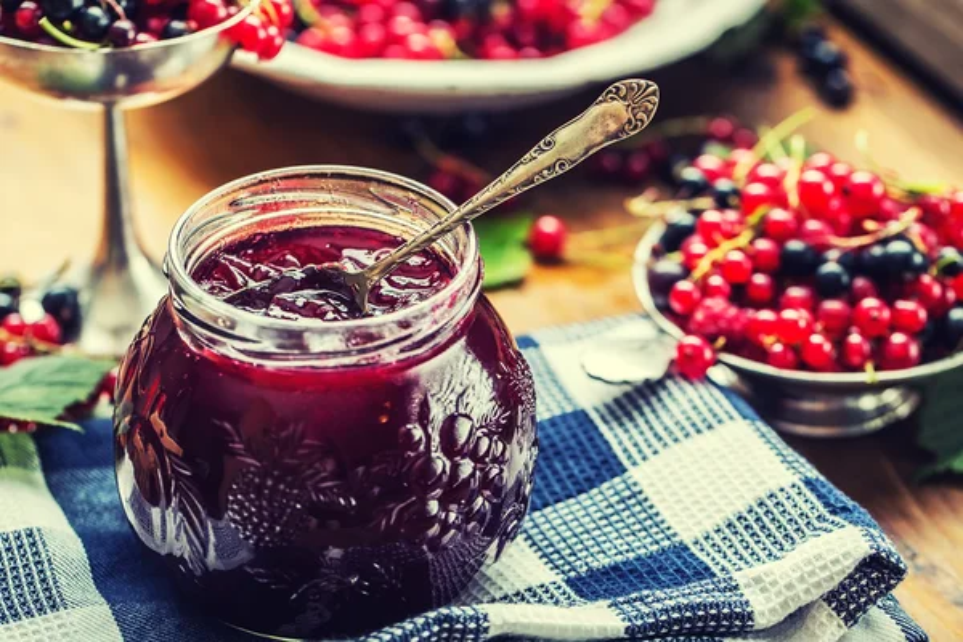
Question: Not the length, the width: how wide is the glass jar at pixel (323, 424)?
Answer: Around 92mm, I'd say.

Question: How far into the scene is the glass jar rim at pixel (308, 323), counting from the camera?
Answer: It's 409mm away.

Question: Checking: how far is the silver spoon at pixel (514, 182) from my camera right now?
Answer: Somewhere near 438mm.

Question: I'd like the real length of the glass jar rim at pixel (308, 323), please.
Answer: It comes to about 69mm.

